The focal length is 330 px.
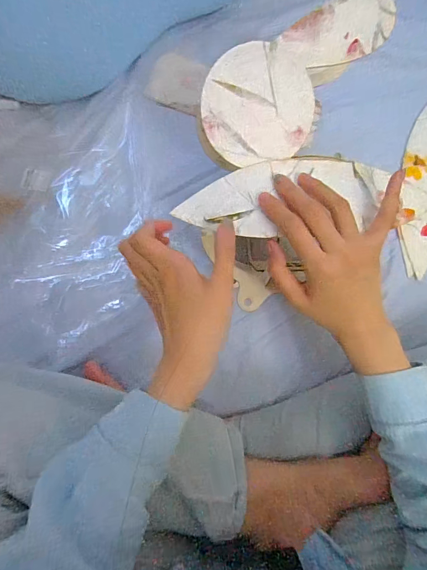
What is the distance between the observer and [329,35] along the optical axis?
0.307 m

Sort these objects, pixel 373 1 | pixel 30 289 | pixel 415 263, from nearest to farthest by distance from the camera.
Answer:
1. pixel 373 1
2. pixel 30 289
3. pixel 415 263

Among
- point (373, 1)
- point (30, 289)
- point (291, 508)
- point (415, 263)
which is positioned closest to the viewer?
point (373, 1)

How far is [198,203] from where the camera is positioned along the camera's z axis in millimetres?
341

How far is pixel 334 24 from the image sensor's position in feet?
1.002

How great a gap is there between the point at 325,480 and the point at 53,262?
42.9cm

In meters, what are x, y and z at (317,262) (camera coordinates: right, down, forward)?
(0.092, -0.020, 0.296)

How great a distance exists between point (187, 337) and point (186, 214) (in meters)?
0.129

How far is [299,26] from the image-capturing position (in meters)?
0.302

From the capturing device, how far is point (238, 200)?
0.332 metres

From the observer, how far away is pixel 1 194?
440 mm

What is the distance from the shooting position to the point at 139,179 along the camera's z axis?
0.467 metres

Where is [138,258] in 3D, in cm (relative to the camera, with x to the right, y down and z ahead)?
(-7.1, -2.5, 31.3)

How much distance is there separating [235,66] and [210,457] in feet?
1.309

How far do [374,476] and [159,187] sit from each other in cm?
43.8

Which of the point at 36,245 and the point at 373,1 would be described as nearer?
the point at 373,1

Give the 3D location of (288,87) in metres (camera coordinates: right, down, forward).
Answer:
(0.071, -0.187, 0.316)

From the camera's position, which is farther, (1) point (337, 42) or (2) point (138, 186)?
(2) point (138, 186)

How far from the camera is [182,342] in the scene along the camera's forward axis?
0.973 feet

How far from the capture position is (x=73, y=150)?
466 mm

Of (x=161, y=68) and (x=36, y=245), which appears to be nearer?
(x=36, y=245)

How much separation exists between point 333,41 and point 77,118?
348 millimetres

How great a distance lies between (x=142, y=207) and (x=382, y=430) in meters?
0.384
